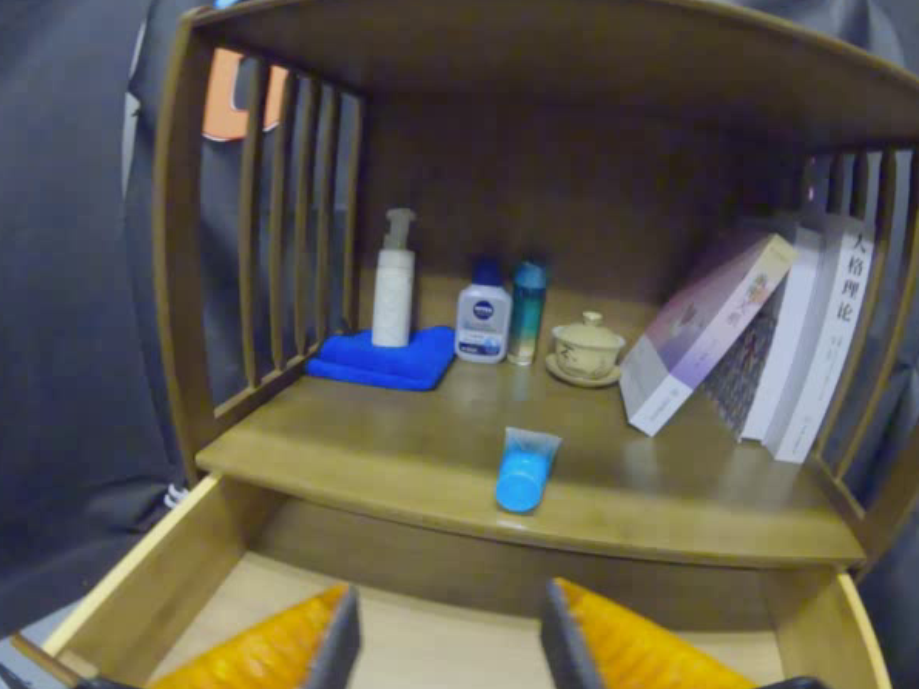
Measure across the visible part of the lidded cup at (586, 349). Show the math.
Real span ≈ 8.2 cm
Opposite edges: (549, 343), (623, 355)
Span in pixels = √((623 - 549)² + (355 - 343)²) = 75 px
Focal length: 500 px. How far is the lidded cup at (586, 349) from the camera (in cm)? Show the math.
Distance = focal length × real span / span in pixels = 500 × 8.2 / 75 = 54.7 cm
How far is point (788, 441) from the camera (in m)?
0.389
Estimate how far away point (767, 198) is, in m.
0.455
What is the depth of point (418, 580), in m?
0.393
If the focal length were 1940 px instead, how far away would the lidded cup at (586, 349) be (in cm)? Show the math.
Distance = focal length × real span / span in pixels = 1940 × 8.2 / 75 = 212.1 cm
